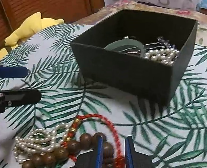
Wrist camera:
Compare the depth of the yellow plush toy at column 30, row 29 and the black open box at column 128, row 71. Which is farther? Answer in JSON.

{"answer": "yellow plush toy"}

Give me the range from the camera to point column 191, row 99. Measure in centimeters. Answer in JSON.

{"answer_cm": 16.3}

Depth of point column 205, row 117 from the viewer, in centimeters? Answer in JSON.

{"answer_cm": 14.2}

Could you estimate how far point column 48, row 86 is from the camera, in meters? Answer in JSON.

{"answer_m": 0.231}

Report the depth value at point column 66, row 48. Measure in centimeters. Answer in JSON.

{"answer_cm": 31.1}

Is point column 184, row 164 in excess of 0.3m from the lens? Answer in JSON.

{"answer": false}

